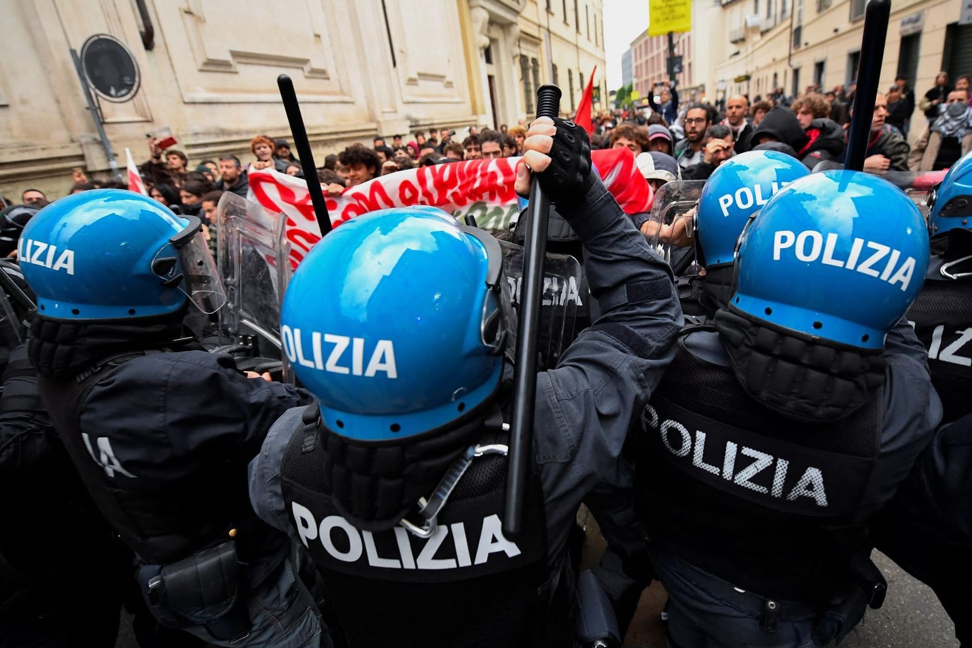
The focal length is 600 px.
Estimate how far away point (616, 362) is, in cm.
82.0
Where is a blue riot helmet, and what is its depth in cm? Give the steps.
Position in the image: (397, 322)
Edge pixels: (330, 429), (457, 223)
Size in the image = √((457 - 330)² + (429 - 223)²) = 242 px
Actual size ≈ 28.2 cm
Distance from the camera = focal length · actual size / size in the image = 600 · 28.2 / 242 = 69.9 cm
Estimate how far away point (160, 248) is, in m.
1.13
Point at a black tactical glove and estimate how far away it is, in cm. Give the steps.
Position in the image: (569, 165)
Edge pixels: (566, 205), (571, 122)
Size in the image = √((571 - 566)² + (205 - 122)²) = 83 px
Actual size ≈ 11.5 cm
Distance from the camera = focal length · actual size / size in the image = 600 · 11.5 / 83 = 83.1 cm
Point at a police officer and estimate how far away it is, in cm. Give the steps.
Position in the image: (791, 420)
Edge pixels: (725, 646), (861, 175)
Size in the image = √((861 - 725)² + (646 - 175)²) = 490 px
Actual size ≈ 68.0 cm
Distance from the camera = focal length · actual size / size in the image = 600 · 68.0 / 490 = 83.3 cm
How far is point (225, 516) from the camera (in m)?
1.16
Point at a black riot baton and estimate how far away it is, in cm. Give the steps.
Position in the image: (530, 334)
Edge pixels: (510, 533), (549, 86)
Size in the image = √((549 - 510)² + (533 - 86)²) = 449 px
Actual size ≈ 51.5 cm
Distance from the camera = focal length · actual size / size in the image = 600 · 51.5 / 449 = 68.8 cm
